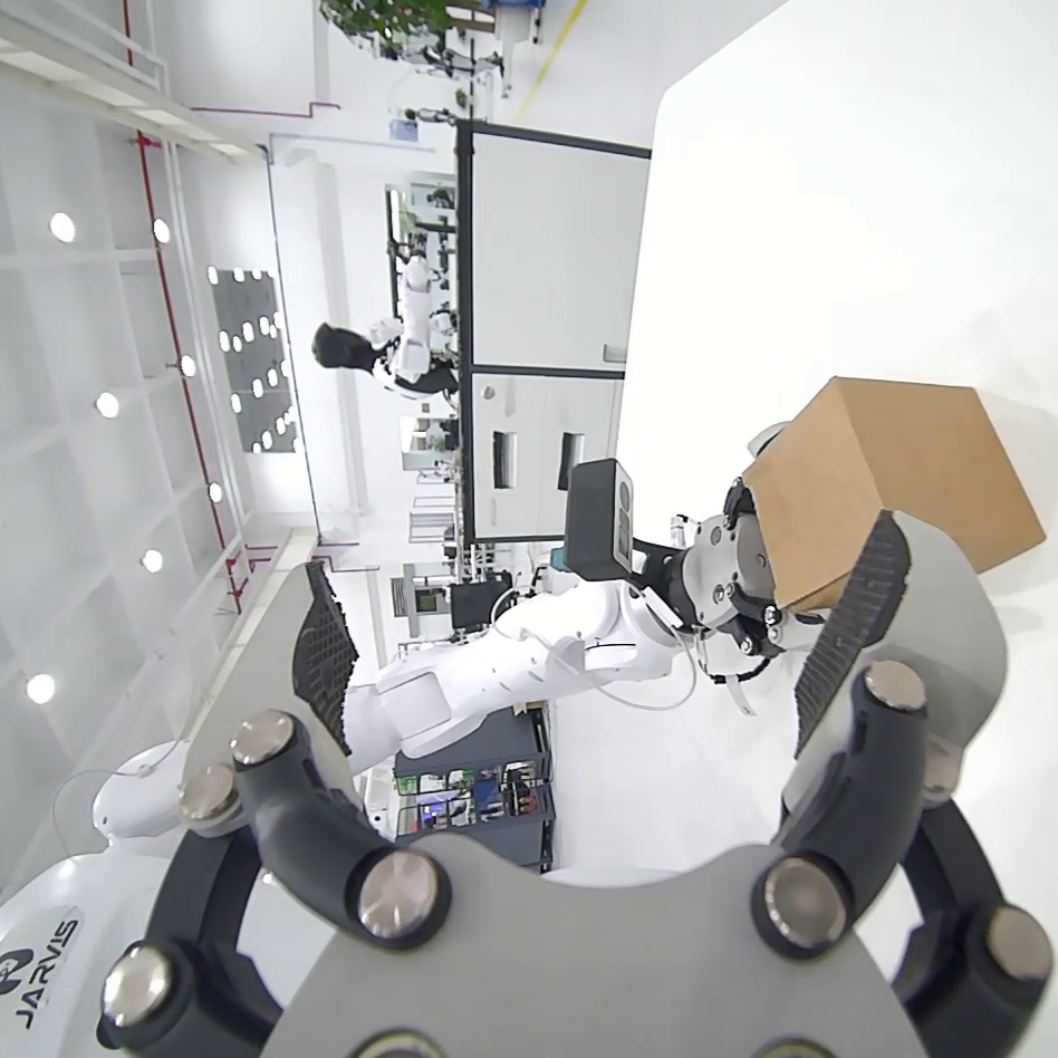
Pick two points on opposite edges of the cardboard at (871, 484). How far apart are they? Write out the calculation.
Physical size ≈ 11.3 cm
Edge pixels: (758, 514), (1003, 450)
Size in the image = √((1003 − 758)² + (514 − 450)²) = 253 px
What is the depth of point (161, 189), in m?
5.055
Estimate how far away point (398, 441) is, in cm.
615.1
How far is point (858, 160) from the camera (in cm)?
30.8
